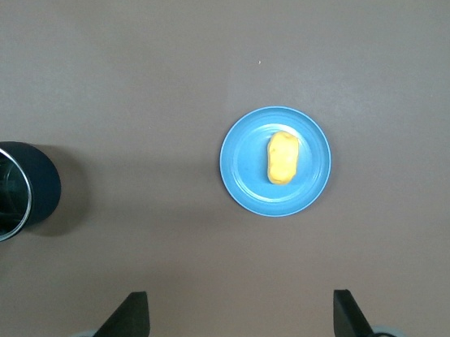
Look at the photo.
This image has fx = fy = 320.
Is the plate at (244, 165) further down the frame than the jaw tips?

No

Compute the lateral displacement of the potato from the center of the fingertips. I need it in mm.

48 millimeters right

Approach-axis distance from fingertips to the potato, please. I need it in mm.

Roughly 382 millimeters

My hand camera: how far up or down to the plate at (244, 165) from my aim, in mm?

41 millimeters up

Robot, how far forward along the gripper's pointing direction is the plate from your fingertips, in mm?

Roughly 422 millimeters

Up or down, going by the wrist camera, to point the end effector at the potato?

Up

